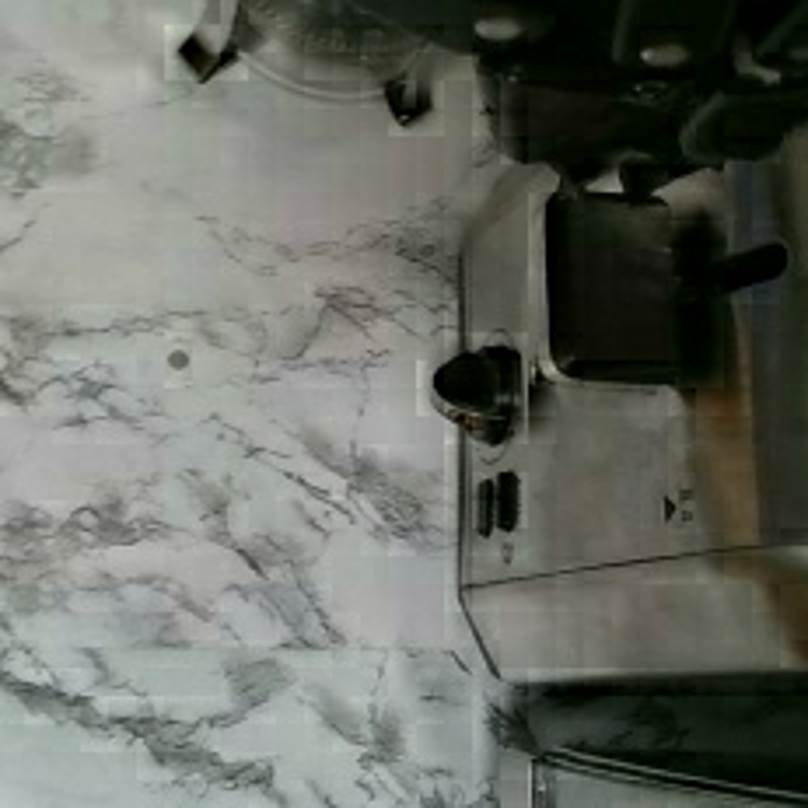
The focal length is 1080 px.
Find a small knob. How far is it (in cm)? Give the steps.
Position in the image: (477, 379)
Opposite edges: (477, 351), (477, 438)
Size in pixels = 438 - 351 = 87 px
True size: about 2.5 cm
Depth = focal length * true size / size in pixels = 1080 * 2.5 / 87 = 31.0 cm
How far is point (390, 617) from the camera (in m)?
0.334
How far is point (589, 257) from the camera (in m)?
0.207
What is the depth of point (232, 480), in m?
0.330
